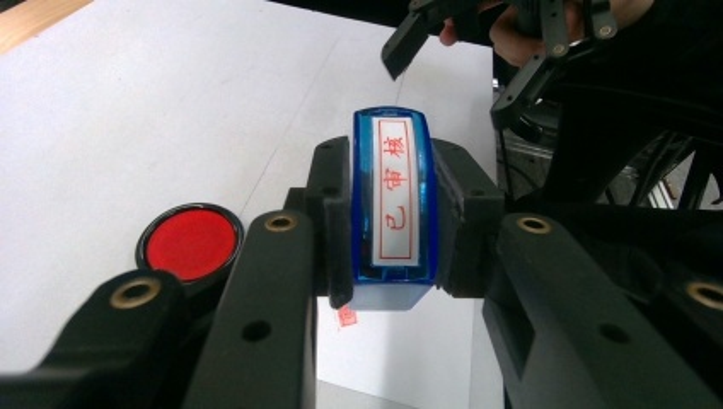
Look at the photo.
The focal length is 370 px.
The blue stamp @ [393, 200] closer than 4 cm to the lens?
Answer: Nope.
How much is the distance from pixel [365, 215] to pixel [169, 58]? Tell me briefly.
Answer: The distance from pixel [365, 215] to pixel [169, 58] is 40.0 cm.
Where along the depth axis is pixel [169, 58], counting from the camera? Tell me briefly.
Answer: The distance between the lens and pixel [169, 58] is 39.5 cm.
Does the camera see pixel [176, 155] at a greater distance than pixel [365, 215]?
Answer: Yep.
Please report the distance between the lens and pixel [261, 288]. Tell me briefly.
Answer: Measured from the camera, pixel [261, 288] is 6.1 cm away.
